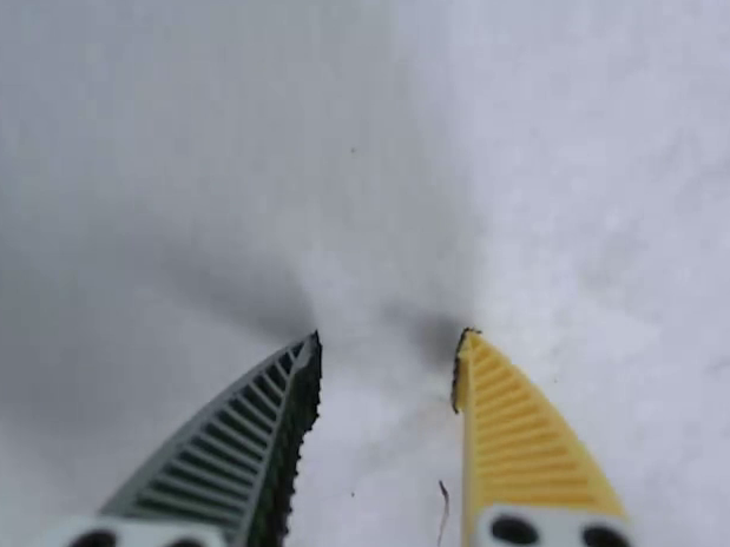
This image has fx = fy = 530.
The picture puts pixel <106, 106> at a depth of 11.1 cm.
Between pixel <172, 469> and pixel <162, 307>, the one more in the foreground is pixel <172, 469>.
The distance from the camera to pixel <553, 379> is 13.6 cm.
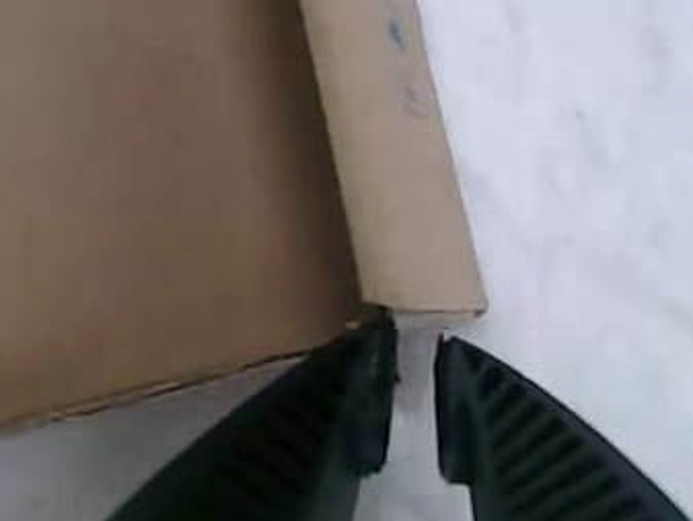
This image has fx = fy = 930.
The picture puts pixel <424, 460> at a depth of 17.4 cm.
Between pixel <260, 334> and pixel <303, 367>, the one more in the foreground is pixel <303, 367>.
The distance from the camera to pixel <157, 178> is 19.7 cm.
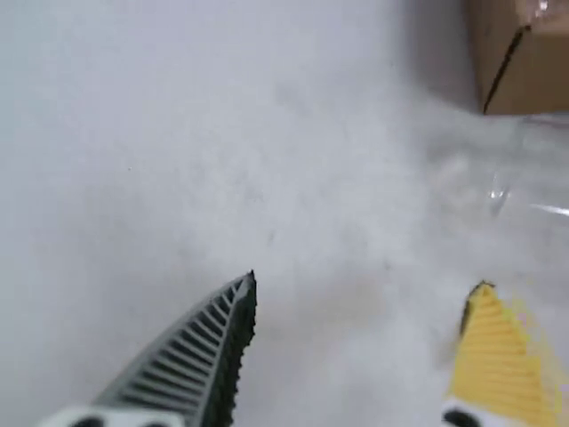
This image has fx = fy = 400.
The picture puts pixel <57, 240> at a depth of 17.7 cm.
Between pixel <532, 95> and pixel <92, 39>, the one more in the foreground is pixel <532, 95>.
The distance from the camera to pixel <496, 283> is 15.8 cm.
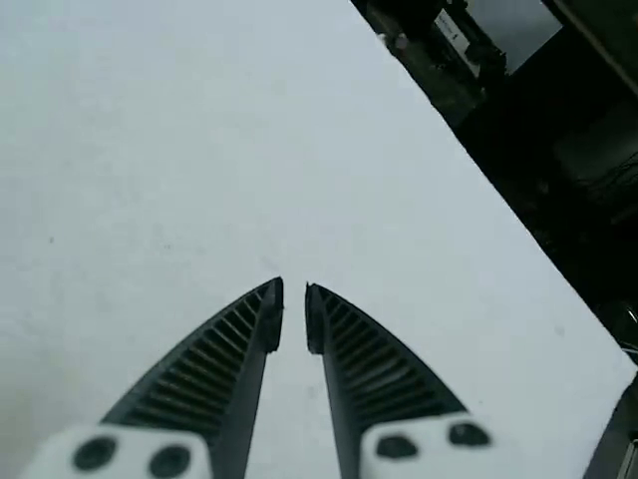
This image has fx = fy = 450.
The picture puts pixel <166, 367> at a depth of 9.7 cm.
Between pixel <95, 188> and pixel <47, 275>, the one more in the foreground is pixel <47, 275>.
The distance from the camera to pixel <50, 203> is 20.8 cm.
